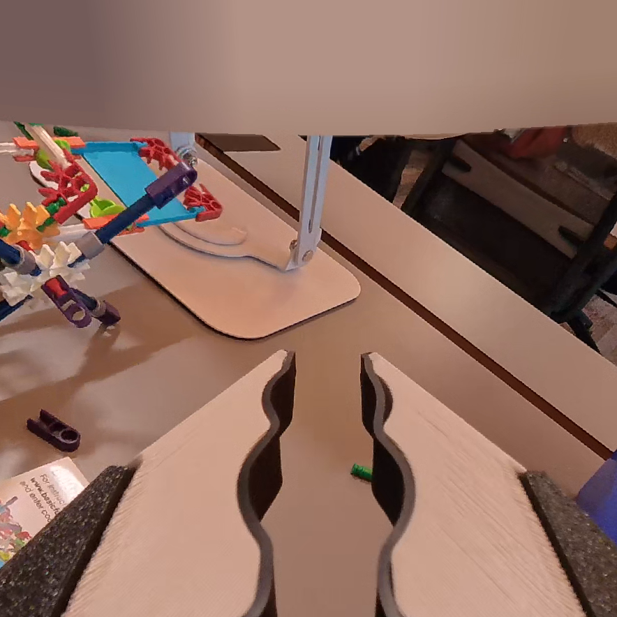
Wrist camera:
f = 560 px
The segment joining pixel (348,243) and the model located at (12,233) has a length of 0.339 meters.
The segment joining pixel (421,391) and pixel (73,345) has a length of 0.246 meters.
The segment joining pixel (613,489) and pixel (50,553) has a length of 0.292 meters.
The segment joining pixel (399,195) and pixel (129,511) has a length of 2.694 meters.
